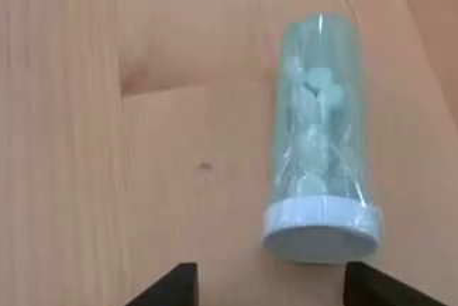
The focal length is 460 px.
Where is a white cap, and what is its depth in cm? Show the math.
Location: (323, 229)
Opposite edges: (265, 229), (379, 229)
Apparent size = 379 - 265 = 114 px
True size: about 2.4 cm
Depth = focal length * true size / apparent size = 460 * 2.4 / 114 = 9.7 cm
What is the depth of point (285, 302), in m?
0.115
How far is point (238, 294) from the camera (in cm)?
11.7
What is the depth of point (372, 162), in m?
0.129
